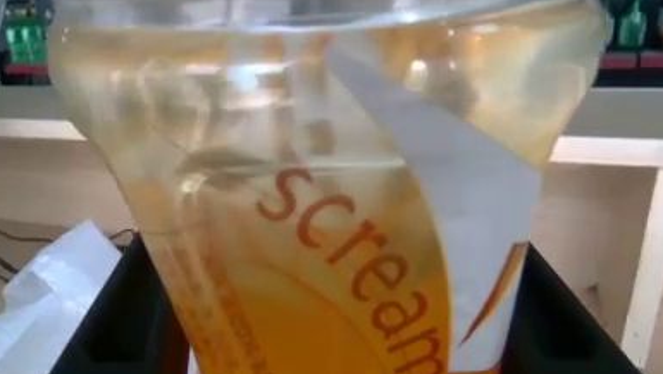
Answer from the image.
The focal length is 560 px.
**what depth is pixel column 35, row 347 at
(Unit: centimeters) Answer in a sentence.**
The camera's distance to pixel column 35, row 347 comes out to 34.8 cm.

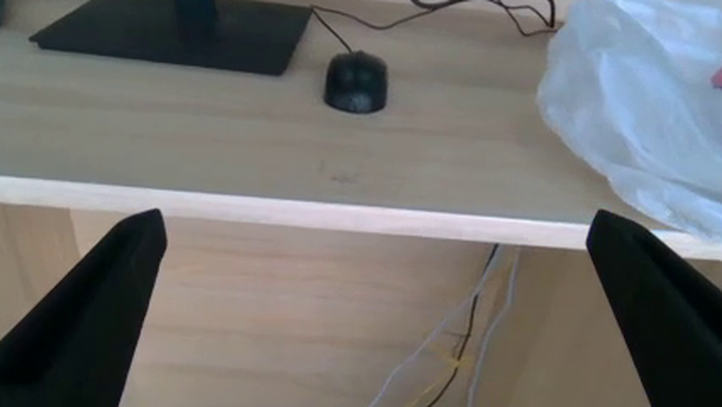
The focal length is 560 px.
**what depth is pixel column 280, row 216 at
(Unit: centimeters) Answer in a sentence.**
The camera's distance to pixel column 280, row 216 comes out to 33.8 cm.

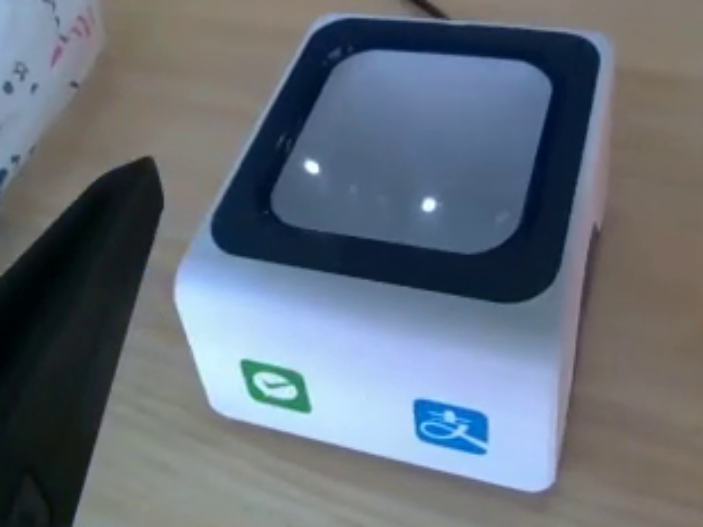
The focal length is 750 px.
**what depth is pixel column 326, row 280 at
(Unit: centimeters) Answer in a sentence.**
The camera's distance to pixel column 326, row 280 comes out to 17.4 cm.

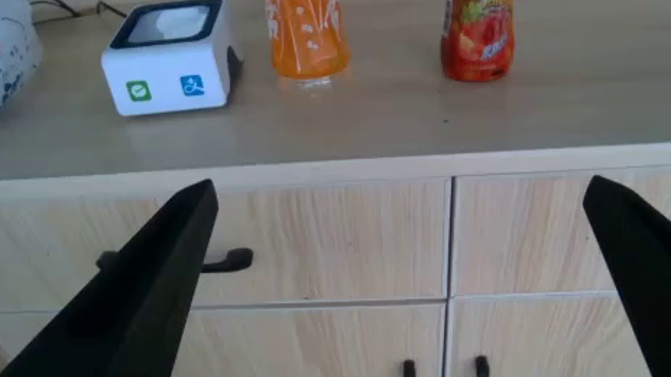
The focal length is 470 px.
**what depth is pixel column 96, row 166 at
(Unit: centimeters) Answer in a sentence.**
The camera's distance to pixel column 96, row 166 comes out to 34.1 cm.

